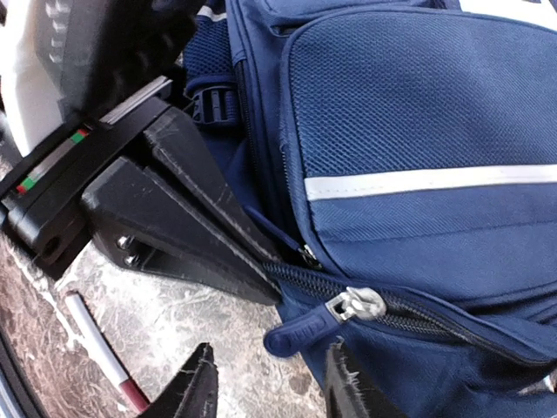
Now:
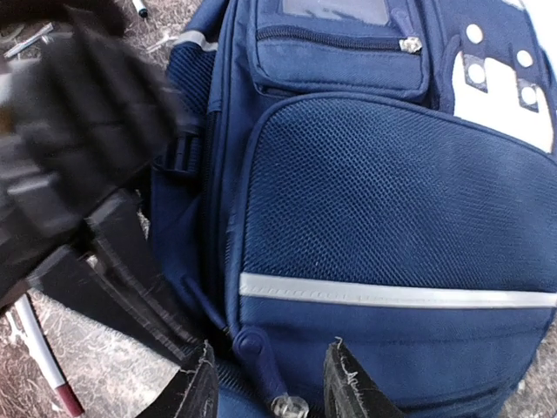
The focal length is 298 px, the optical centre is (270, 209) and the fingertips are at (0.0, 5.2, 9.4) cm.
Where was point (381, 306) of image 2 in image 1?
[453, 188]
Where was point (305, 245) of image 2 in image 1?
[362, 141]
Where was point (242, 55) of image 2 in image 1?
[252, 12]
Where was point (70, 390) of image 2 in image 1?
[134, 385]
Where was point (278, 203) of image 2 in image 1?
[324, 108]
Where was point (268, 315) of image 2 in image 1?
[343, 216]
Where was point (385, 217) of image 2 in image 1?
[432, 104]
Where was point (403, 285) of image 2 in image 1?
[469, 165]
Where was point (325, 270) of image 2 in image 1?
[389, 162]
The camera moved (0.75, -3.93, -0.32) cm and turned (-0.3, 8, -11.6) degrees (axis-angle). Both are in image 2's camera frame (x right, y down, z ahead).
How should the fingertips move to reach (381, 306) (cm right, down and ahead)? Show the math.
Match in image 1: (453, 188)
Lens distortion: too large to triangulate
Depth ≈ 12.6 cm
Right of the camera ≈ 5.1 cm
Down from the camera ≈ 4.5 cm
Offset = (right, down, depth) - fingertips = (5.1, 4.5, 12.6) - (0.0, 5.2, 9.4) = (5.1, -0.7, 3.2) cm
Between the fingers? no
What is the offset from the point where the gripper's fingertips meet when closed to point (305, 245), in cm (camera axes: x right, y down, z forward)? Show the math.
Match in image 1: (362, 141)
Lens distortion: small
Corrected for the turn = (362, 141) rotated by (0.3, -8, 11.6) degrees = (330, 157)
Shift in y = 157 - 245 = -88 px
Pixels from centre = 157 - 209 = -52 px
Depth = (focal length × move down - pixels from centre × move ahead) / shift = (298 × (-3.93) - (-52) × (-0.32)) / (-88) = (-1171.14 - 16.64) / (-88) = -1187.78 / (-88) = 13.5 cm
Right of the camera = (x - centre x) × depth / focal length = (305 - 270) × 13.5 / 298 = 1.6 cm
Down from the camera = (y - centre y) × depth / focal length = (245 - 209) × 13.5 / 298 = 1.6 cm
Offset = (right, down, depth) - fingertips = (1.6, 1.6, 13.5) - (0.0, 5.2, 9.4) = (1.6, -3.6, 4.1) cm
Between the fingers? no
